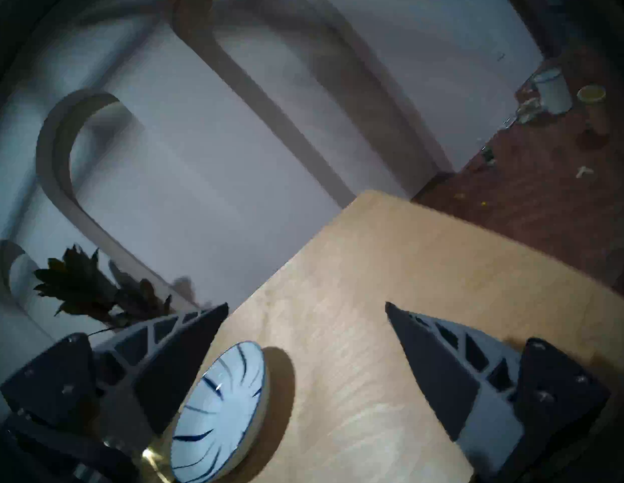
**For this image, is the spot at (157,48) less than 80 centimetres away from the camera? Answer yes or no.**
No.

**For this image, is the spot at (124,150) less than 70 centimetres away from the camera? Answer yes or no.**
No.

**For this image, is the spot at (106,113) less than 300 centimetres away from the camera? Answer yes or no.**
Yes.

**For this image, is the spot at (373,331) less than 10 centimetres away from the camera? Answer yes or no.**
No.

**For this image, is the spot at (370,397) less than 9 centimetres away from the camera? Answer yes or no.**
No.

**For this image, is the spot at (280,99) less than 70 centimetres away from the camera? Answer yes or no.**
No.

